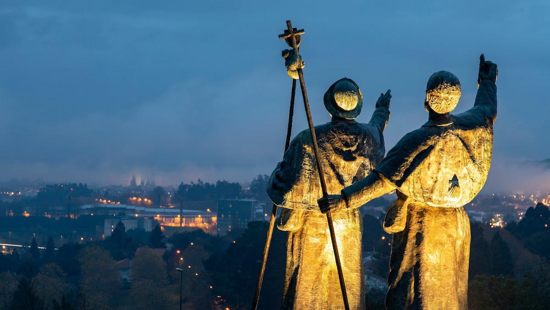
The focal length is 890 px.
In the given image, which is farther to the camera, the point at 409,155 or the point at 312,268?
the point at 312,268

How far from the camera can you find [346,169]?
11352 millimetres

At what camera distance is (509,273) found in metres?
63.0

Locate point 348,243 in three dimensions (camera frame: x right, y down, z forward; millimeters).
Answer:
(932, 1128, 11383)

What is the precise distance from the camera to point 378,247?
74438 millimetres

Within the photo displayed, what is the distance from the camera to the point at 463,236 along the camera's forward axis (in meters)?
9.92

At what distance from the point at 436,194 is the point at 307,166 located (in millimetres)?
2118

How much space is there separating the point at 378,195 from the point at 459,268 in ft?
4.03

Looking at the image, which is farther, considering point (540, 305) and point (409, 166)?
point (540, 305)

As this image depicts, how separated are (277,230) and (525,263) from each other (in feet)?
64.3

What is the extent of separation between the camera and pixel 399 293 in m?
9.88

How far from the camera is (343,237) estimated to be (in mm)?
11383

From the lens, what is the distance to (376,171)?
32.3 feet

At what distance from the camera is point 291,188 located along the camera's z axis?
11.2 m

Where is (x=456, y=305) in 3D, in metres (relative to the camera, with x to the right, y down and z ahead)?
(2.00, 1.66, 9.84)

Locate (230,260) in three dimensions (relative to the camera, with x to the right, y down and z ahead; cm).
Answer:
(-371, 885, 7500)

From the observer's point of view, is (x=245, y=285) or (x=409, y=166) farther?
(x=245, y=285)

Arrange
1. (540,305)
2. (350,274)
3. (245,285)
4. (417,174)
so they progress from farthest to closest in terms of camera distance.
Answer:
(245,285) > (540,305) > (350,274) > (417,174)

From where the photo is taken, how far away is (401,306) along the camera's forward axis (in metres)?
9.83

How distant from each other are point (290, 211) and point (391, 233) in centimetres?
175

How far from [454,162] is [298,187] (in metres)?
2.26

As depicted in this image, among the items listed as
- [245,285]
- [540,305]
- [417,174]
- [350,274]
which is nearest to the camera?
[417,174]

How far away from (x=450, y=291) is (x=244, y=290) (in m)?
59.1
